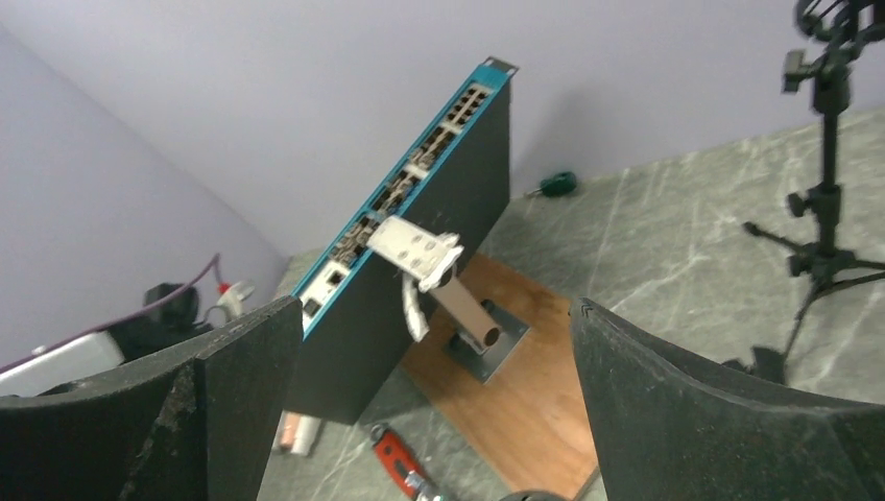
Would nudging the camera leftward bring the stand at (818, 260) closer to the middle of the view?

no

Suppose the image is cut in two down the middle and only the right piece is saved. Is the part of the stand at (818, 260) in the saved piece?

yes

